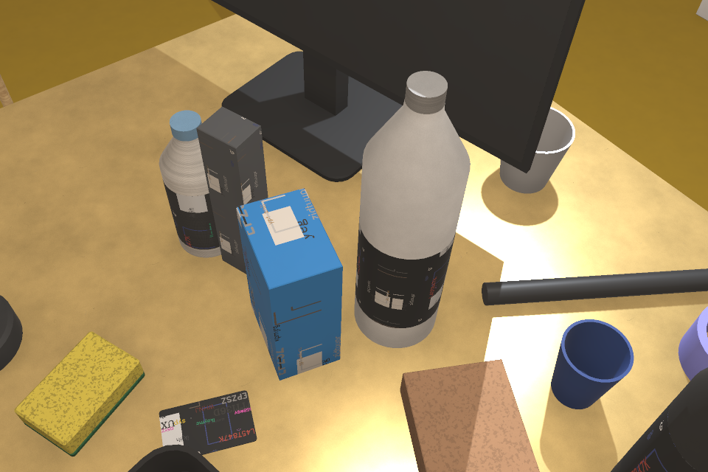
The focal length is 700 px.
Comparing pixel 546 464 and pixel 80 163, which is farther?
pixel 80 163

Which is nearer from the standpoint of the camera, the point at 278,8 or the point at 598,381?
the point at 598,381

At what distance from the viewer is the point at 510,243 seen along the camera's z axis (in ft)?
2.687

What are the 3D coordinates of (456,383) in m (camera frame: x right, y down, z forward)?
(0.097, 0.139, 0.664)

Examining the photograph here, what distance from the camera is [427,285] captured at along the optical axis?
64.7 centimetres

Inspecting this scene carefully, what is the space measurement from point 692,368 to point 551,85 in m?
0.319

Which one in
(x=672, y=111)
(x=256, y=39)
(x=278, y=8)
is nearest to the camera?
(x=278, y=8)

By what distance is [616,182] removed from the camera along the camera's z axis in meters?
0.884

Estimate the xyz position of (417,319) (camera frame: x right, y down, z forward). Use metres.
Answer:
(0.062, 0.082, 0.690)

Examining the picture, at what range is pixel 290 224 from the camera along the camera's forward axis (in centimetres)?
61.5

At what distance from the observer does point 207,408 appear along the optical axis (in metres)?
0.680

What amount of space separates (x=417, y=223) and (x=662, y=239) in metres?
0.409

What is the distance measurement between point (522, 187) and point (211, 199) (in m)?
0.382

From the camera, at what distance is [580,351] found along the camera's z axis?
69.5 cm

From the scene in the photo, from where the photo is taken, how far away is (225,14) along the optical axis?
2673 millimetres

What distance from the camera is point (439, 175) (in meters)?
0.540

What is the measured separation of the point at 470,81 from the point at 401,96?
0.106 metres

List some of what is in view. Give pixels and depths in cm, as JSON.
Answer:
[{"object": "sponge", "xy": [80, 393], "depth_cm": 65.4}, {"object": "card", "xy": [209, 423], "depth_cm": 67.0}]
